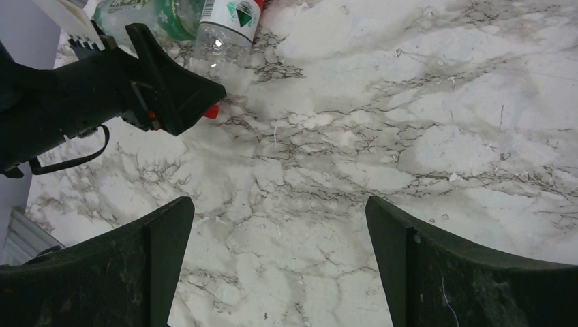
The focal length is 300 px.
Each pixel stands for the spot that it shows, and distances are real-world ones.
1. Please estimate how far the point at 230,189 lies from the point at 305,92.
Going straight from the point at 230,189 to the point at 305,92 covers 15 cm.
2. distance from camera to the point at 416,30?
The point at 416,30 sits 29 cm from the camera.
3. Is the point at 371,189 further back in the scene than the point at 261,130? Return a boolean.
false
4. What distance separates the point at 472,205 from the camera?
From the lens, the point at 472,205 is about 26 cm away.
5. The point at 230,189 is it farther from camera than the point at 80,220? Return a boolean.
false
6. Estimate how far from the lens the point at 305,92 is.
Judging by eye, the point at 305,92 is 34 cm from the camera.
